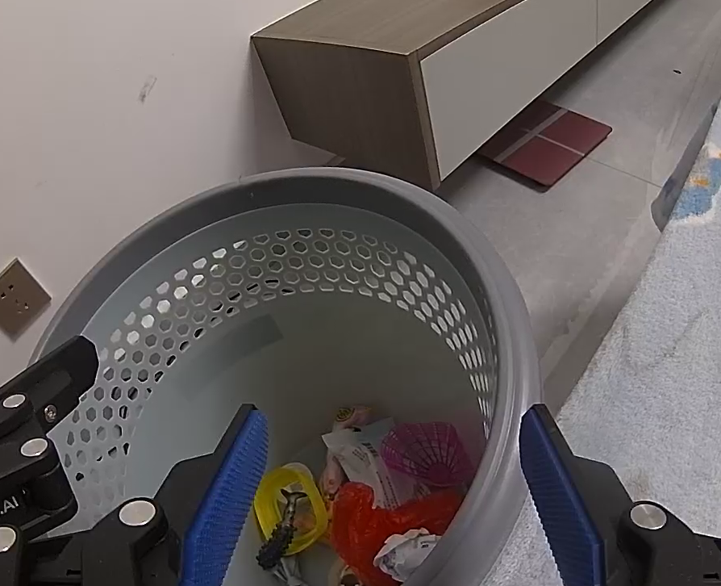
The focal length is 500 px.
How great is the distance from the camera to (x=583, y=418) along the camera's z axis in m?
0.17

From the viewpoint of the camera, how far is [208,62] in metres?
0.65

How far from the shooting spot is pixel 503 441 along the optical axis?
0.484 feet

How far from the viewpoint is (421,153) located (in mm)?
611

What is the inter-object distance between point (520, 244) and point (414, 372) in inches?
21.34

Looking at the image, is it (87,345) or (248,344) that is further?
(248,344)

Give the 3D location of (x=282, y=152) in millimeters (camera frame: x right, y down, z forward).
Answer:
(-136, -242, 830)

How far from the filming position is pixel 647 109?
3.144 feet

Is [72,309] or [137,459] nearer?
[72,309]

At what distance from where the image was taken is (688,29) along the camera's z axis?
3.964 feet

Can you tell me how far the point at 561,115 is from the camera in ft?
3.21

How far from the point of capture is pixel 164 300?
0.30 metres

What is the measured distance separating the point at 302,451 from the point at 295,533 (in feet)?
0.26

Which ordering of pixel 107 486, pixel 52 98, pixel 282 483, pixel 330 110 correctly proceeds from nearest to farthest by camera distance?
pixel 107 486 → pixel 282 483 → pixel 52 98 → pixel 330 110

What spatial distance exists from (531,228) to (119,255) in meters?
0.70

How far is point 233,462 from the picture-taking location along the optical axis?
95mm

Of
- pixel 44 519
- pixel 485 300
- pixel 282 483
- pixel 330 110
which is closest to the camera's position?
pixel 44 519

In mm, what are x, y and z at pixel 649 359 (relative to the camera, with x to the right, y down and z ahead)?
(115, 26, 172)

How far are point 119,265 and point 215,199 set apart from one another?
0.236 ft

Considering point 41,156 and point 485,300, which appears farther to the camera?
point 41,156

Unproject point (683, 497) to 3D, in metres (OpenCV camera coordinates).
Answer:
(0.112, 0.072, 0.136)

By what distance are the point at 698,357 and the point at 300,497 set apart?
0.33m

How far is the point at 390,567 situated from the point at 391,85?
1.657 ft
